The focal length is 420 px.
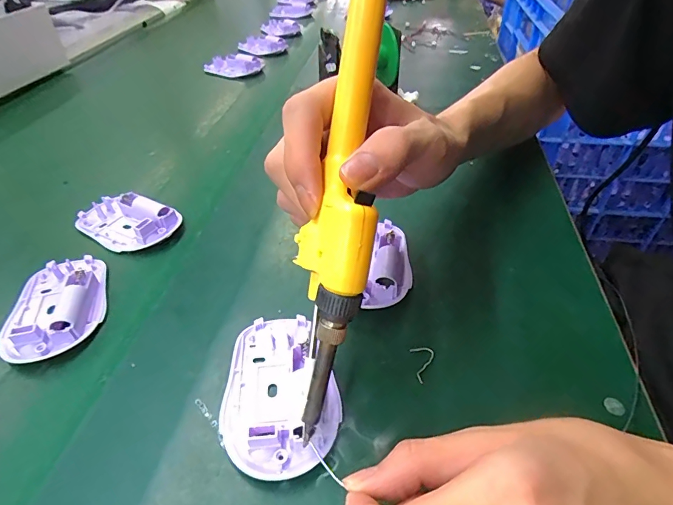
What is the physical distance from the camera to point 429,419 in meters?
0.227

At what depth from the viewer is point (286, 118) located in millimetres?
184

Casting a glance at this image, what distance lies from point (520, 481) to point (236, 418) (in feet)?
0.472

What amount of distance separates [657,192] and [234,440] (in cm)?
73.1

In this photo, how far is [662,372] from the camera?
303mm

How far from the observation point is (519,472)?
13.6 centimetres

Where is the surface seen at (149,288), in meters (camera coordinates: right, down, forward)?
(-0.136, 0.026, 0.308)

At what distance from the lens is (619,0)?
1.004ft

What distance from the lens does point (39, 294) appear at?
0.302 m

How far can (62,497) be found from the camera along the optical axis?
19.7cm

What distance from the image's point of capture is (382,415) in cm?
22.7

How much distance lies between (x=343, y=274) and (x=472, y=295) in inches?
5.94

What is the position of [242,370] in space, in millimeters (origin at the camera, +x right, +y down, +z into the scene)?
(-55, 69, 246)

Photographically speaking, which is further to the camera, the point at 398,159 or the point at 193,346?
the point at 193,346

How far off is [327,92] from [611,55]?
27.1 centimetres

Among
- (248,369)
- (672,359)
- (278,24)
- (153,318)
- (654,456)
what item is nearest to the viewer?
(654,456)

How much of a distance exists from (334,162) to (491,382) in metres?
0.156

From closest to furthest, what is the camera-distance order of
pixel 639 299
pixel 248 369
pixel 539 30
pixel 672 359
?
pixel 248 369, pixel 672 359, pixel 639 299, pixel 539 30

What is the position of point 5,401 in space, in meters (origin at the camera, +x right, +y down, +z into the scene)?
(-0.192, 0.086, 0.245)

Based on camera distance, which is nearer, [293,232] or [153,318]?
[153,318]

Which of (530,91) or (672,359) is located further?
(530,91)

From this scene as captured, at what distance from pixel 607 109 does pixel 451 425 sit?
0.297 metres

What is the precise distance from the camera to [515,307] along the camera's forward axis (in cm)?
29.0
